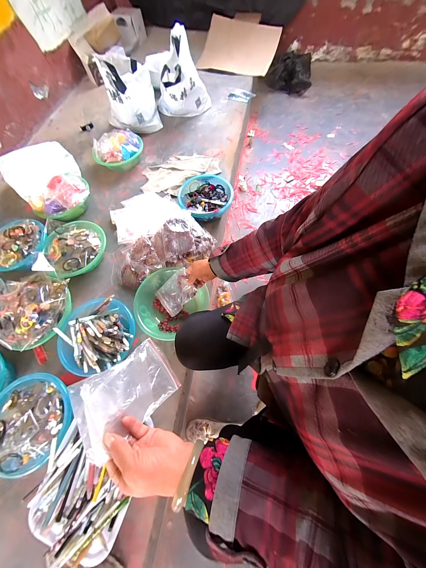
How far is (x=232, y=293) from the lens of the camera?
853 millimetres

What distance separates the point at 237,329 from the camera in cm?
39.2

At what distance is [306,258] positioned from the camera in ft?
0.712

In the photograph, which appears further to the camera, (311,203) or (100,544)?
(100,544)

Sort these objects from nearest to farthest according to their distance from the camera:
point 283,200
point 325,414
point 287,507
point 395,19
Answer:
point 325,414, point 287,507, point 283,200, point 395,19

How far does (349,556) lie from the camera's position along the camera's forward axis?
0.188 metres

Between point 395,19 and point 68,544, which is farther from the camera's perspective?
point 395,19

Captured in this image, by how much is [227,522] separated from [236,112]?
159.7 centimetres

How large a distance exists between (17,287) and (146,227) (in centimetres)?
46.3

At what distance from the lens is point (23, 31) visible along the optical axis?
1.067m

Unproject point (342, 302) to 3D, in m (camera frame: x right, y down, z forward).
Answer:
(0.120, 0.017, 0.178)

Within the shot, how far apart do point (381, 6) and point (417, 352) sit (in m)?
2.547

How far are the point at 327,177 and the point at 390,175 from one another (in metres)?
1.263

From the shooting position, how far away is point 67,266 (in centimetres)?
68.6

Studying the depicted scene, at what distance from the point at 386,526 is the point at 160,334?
527mm

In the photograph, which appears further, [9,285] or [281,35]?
[281,35]

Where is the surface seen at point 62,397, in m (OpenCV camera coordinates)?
(-0.417, 0.316, 0.534)

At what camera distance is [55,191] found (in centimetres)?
80.6

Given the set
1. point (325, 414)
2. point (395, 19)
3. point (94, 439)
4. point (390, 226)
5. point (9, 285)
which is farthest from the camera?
point (395, 19)

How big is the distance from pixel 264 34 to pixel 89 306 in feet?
6.994

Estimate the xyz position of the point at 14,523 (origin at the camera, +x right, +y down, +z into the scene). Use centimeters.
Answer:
(-49.8, 60.0, 48.2)

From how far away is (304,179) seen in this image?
114.2 centimetres

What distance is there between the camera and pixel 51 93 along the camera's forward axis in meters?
1.227
